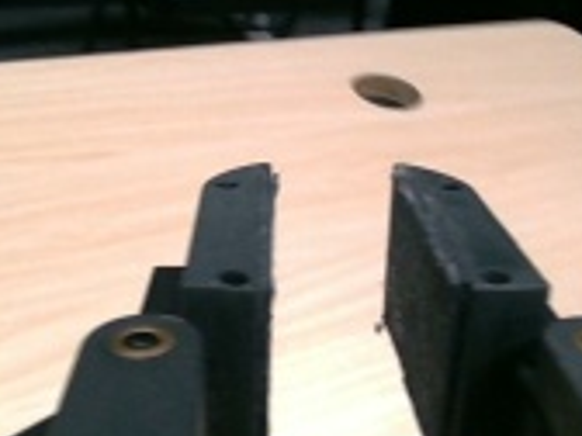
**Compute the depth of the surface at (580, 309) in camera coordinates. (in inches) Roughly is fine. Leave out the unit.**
15

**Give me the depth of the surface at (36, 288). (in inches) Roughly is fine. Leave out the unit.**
13

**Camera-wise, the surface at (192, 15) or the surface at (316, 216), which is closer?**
surface at (316, 216)

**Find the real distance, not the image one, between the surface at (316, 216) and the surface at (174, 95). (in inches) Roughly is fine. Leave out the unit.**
5

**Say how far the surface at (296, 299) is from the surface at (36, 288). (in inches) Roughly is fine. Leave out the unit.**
5

